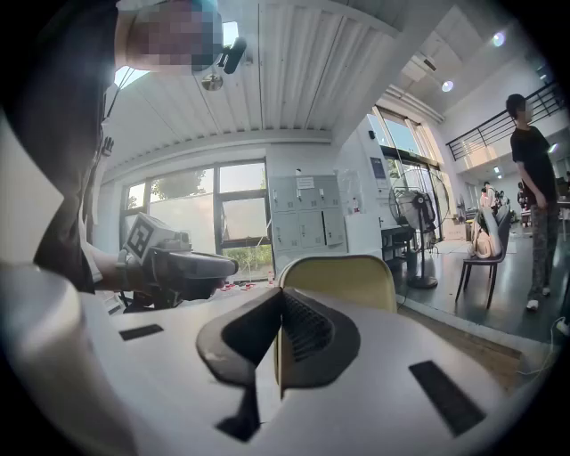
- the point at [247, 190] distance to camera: 234.3 cm
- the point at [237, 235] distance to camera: 225.0 cm
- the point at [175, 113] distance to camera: 136.7 cm
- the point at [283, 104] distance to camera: 162.8 cm
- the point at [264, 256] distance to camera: 223.1 cm
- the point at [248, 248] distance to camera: 223.5 cm
